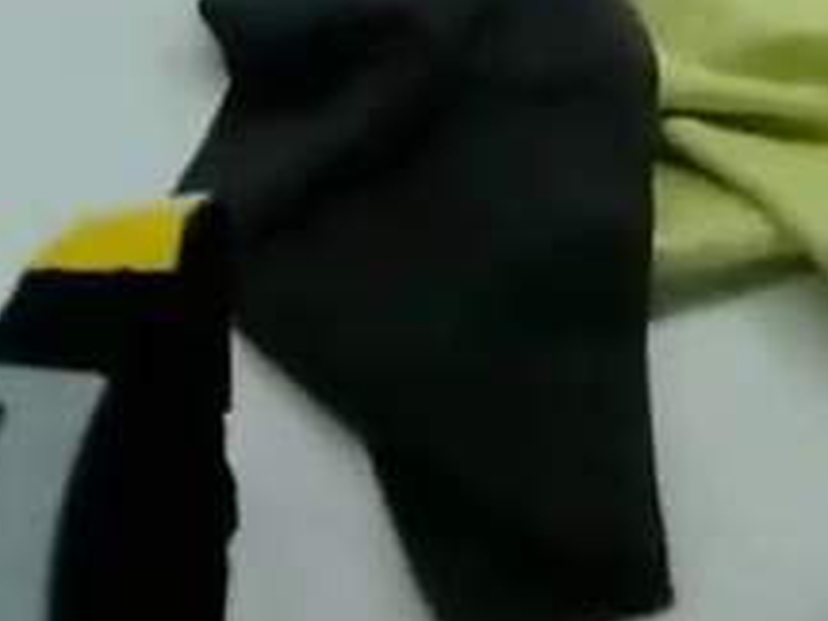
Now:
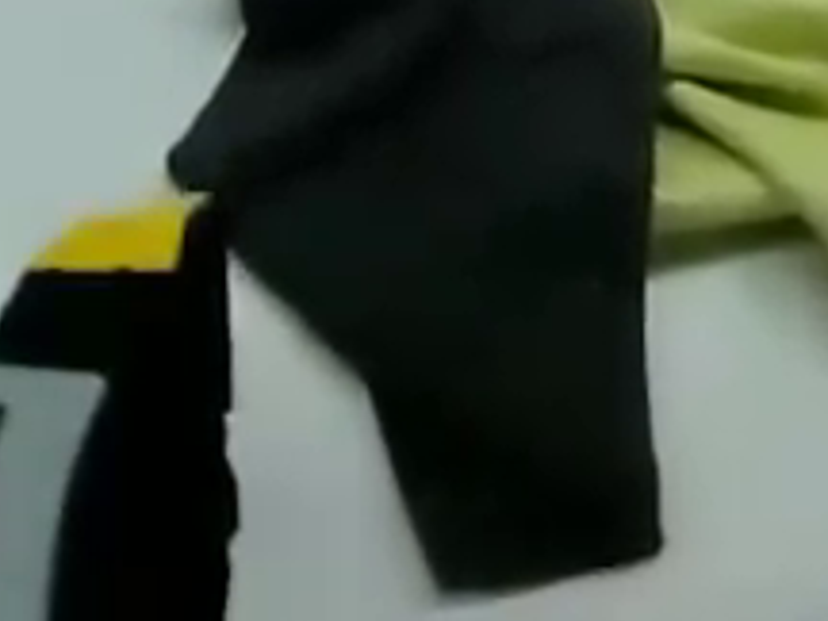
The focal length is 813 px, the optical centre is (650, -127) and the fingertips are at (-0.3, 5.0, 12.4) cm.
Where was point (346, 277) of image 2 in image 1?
[343, 337]
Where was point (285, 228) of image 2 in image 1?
[278, 285]
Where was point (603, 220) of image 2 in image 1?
[603, 267]
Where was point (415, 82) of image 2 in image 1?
[405, 130]
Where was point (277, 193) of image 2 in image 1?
[269, 250]
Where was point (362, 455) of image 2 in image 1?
[365, 516]
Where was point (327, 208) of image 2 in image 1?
[320, 265]
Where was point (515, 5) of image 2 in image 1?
[508, 46]
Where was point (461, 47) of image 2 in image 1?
[453, 92]
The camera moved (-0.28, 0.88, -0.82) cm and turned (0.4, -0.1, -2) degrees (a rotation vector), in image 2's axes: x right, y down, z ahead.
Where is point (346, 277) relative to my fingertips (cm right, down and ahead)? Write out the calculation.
Match in image 1: (343, 337)
Lens distortion: too large to triangulate
Depth by eye: about 13.8 cm
Right of the camera: about -6.0 cm
Down from the camera: about 8.0 cm
Offset = (right, down, depth) - fingertips = (-6.0, 8.0, 13.8) - (-0.3, 5.0, 12.4) = (-5.7, 3.0, 1.4) cm
Between the fingers? no
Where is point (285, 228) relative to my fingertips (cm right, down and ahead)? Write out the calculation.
Match in image 1: (278, 285)
Lens distortion: too large to triangulate
Depth by eye: about 14.2 cm
Right of the camera: about -7.4 cm
Down from the camera: about 7.2 cm
Offset = (right, down, depth) - fingertips = (-7.4, 7.2, 14.2) - (-0.3, 5.0, 12.4) = (-7.1, 2.2, 1.8) cm
Between the fingers? no
